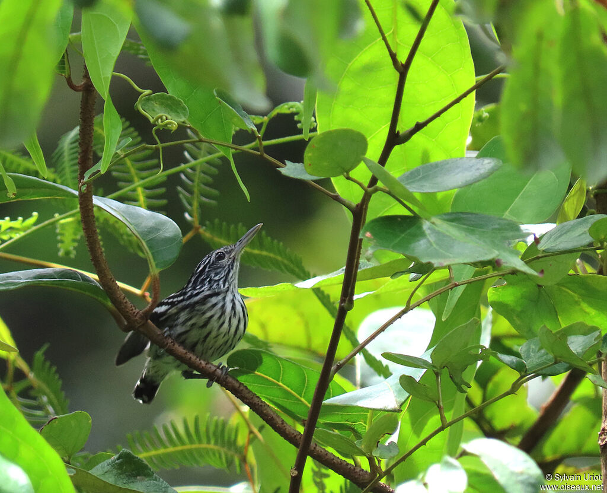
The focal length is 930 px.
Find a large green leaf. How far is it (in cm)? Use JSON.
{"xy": [133, 216], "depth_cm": 44.3}
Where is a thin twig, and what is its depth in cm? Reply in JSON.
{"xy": [446, 107], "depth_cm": 35.4}
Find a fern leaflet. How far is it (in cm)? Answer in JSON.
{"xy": [190, 444], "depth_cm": 53.4}
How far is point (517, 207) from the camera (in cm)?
43.2
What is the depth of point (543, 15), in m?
0.263
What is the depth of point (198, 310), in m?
0.763
